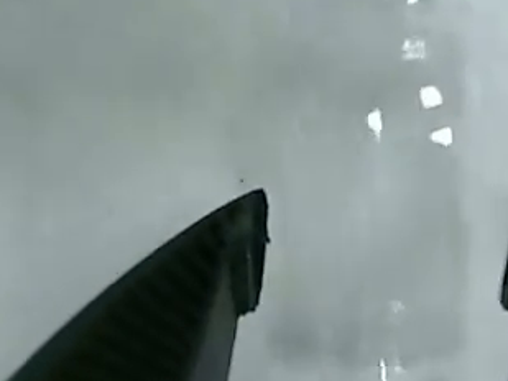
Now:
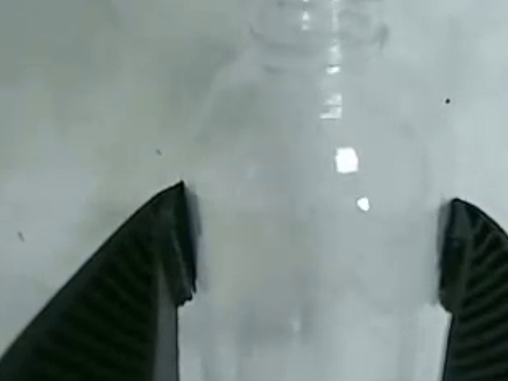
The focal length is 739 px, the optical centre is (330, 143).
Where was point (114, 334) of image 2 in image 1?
on the gripper
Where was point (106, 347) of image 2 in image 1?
on the gripper
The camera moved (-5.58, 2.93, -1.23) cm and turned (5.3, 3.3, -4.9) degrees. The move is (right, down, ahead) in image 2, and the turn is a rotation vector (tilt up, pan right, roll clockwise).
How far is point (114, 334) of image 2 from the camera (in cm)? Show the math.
In image 1: it moves with the camera, so can't triangulate
Depth by eye ≈ 10.0 cm
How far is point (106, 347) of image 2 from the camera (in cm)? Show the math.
In image 1: it moves with the camera, so can't triangulate
Depth by eye ≈ 9.7 cm
